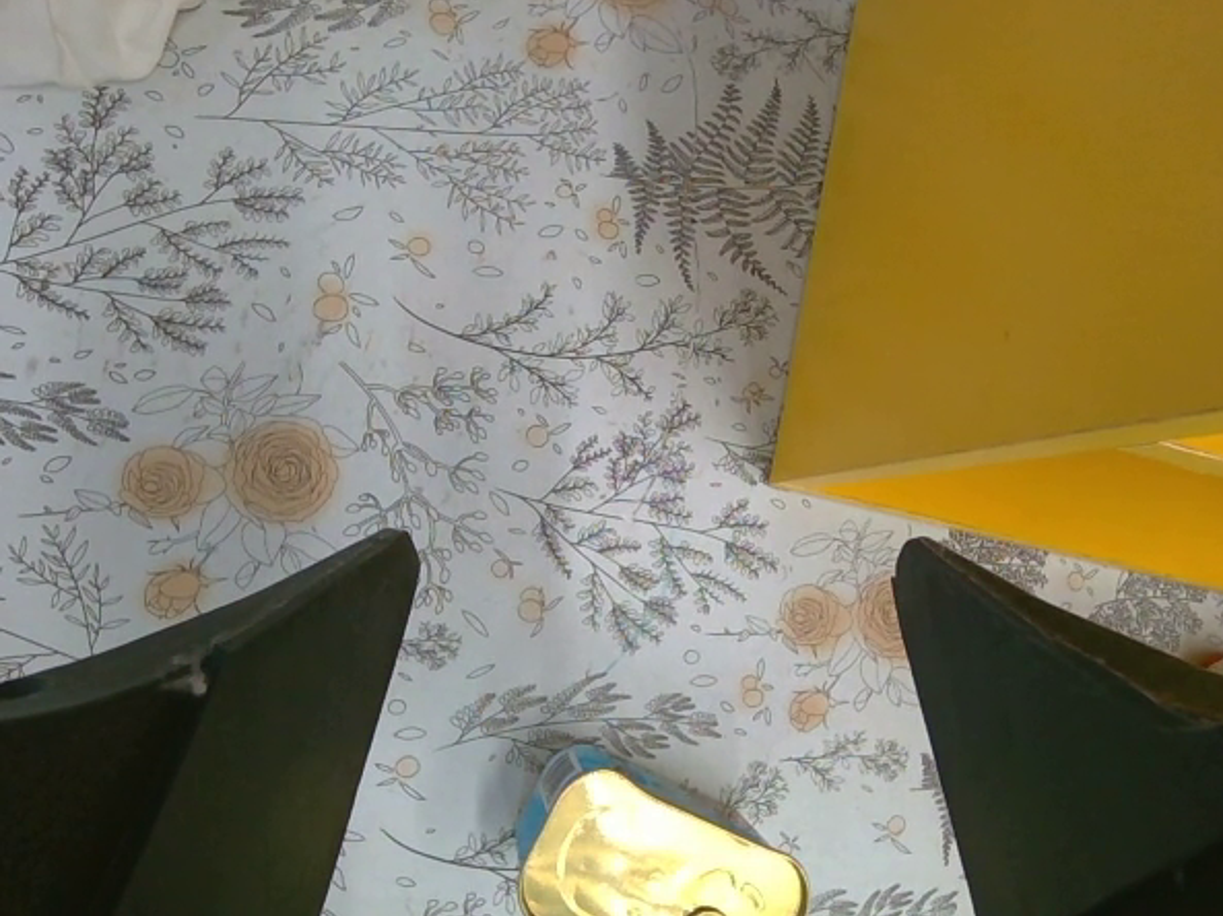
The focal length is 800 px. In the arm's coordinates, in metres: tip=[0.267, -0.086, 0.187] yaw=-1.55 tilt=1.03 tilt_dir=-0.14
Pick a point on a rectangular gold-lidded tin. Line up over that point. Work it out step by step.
Rectangular gold-lidded tin: pixel (630, 855)
Going straight down, the gripper lands at: (537, 557)
Gap right in the picture ≈ 0.028 m
Gap up in the picture ≈ -0.101 m
Picture right, in the arm's axes = (cos(yaw), sin(yaw)) = (cos(-1.55), sin(-1.55)) = (0.021, -1.000)
Picture up, in the arm's axes = (-sin(yaw), cos(yaw)) = (1.000, 0.021)
Move = gap right × picture right + gap up × picture up = 0.028 × (0.021, -1.000) + (-0.101) × (1.000, 0.021) = (-0.100, -0.030) m
Goal = tip + move = (0.267, -0.086) + (-0.100, -0.030) = (0.167, -0.116) m
Length of the move = √((-0.100)² + (-0.030)²) = 0.104 m
Already lined up (within 0.02 m)? 0.104 ≥ 0.02, so no
